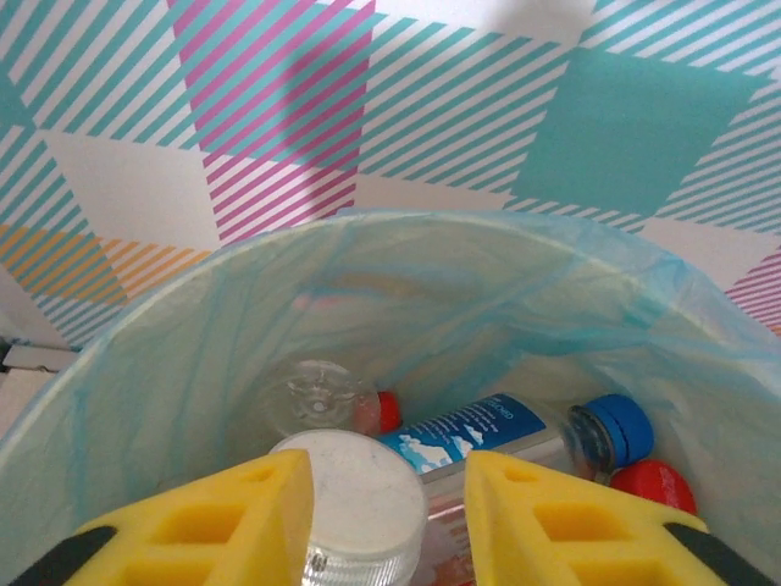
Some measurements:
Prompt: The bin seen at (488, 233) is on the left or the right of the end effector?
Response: Right.

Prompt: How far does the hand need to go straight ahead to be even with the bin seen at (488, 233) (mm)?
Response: 113 mm.

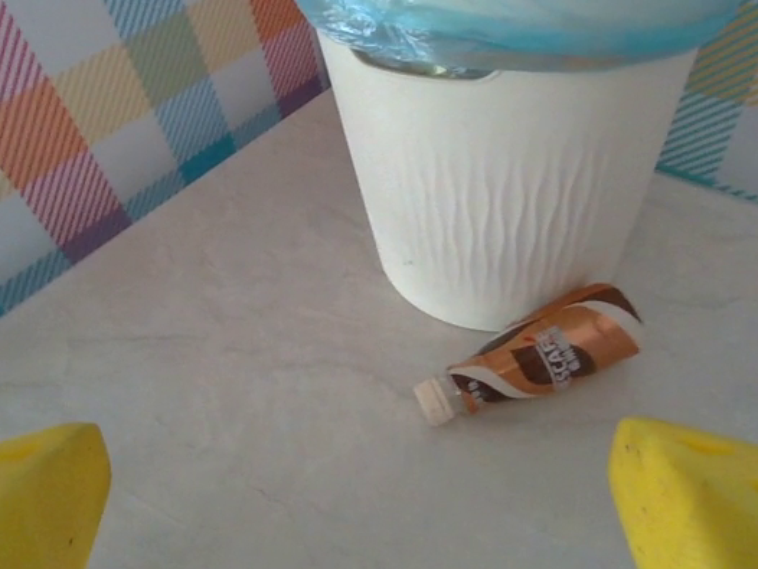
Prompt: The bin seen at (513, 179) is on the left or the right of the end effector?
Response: Right.

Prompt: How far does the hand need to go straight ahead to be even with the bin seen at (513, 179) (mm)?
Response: 251 mm.

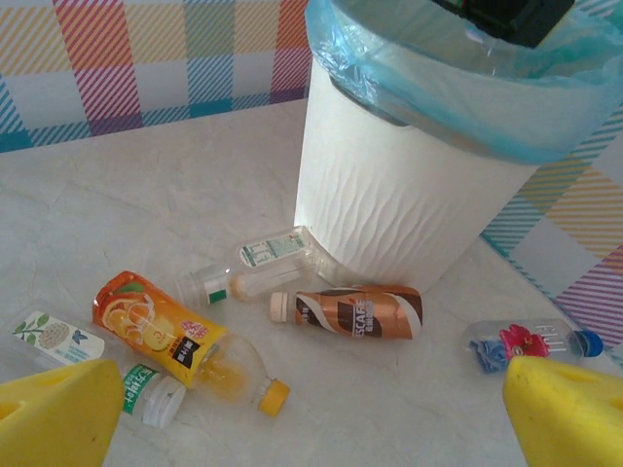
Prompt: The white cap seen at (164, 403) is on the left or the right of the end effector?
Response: Left.

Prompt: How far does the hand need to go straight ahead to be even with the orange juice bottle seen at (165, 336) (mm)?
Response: 201 mm.

